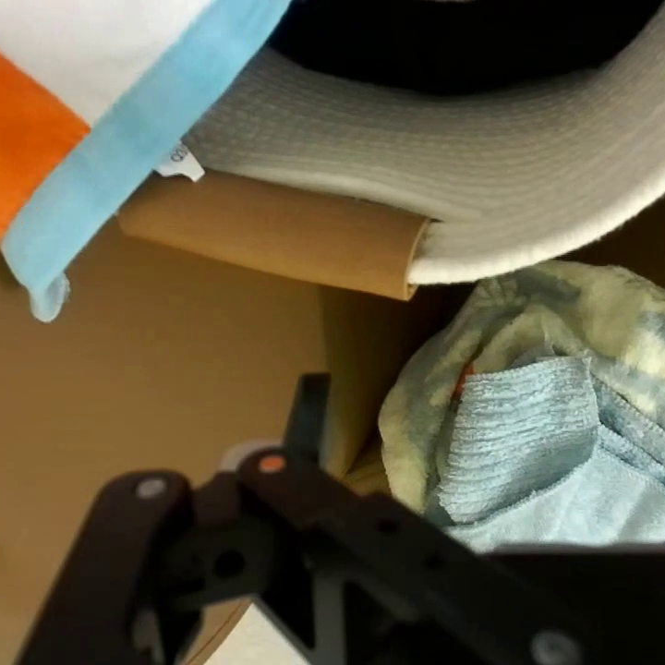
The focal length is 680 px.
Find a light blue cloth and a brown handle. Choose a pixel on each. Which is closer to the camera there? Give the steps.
Light blue cloth: at (539, 453), depth ≈ 35.1 cm
Brown handle: at (281, 232), depth ≈ 24.9 cm
Compare the depths: 24.9 < 35.1
Answer: brown handle
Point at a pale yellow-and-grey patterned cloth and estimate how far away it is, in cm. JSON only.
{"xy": [611, 322], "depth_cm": 34.3}
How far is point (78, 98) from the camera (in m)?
0.24
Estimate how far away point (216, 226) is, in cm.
25.4
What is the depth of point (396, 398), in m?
0.41
